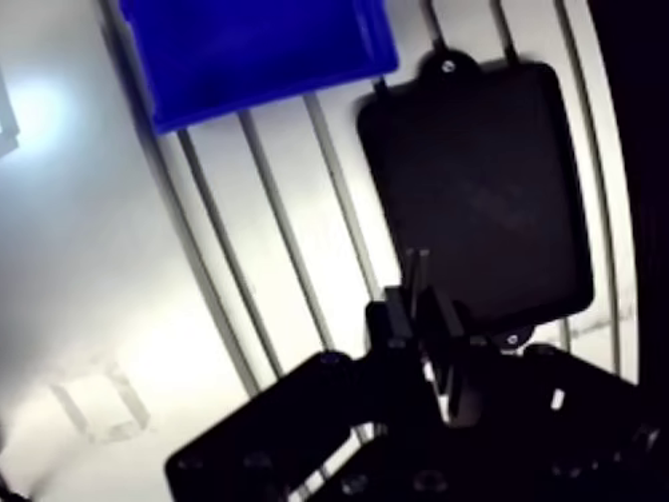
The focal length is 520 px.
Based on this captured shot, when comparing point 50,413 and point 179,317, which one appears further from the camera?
point 50,413

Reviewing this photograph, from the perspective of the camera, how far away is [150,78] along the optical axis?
32.2 centimetres

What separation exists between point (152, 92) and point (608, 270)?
15.17 inches

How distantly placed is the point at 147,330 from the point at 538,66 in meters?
0.375

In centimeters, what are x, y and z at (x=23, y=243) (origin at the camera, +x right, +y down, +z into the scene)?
(-27.5, -0.7, 39.4)

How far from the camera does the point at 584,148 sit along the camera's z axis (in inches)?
14.04

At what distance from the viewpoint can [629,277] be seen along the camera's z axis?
0.391 m

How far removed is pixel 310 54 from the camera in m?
0.340

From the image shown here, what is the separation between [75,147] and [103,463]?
338mm

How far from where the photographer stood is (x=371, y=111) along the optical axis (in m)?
0.343

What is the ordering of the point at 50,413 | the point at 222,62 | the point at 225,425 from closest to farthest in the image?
1. the point at 225,425
2. the point at 222,62
3. the point at 50,413

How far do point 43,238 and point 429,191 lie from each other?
32.2 cm

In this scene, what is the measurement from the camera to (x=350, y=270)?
1.316 ft

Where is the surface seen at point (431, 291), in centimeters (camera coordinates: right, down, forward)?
(3.3, 1.4, 17.2)

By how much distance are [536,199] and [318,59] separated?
190 mm

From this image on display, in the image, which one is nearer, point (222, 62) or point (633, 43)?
point (222, 62)

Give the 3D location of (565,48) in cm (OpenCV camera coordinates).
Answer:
(17.2, -15.0, 33.2)

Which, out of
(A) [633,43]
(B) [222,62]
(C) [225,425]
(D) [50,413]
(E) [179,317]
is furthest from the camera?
(A) [633,43]

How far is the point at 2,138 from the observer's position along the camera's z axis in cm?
36.1

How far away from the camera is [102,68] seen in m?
0.342

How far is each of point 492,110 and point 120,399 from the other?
0.412 metres

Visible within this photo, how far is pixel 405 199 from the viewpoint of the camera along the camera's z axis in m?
0.369

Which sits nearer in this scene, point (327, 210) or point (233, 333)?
point (327, 210)
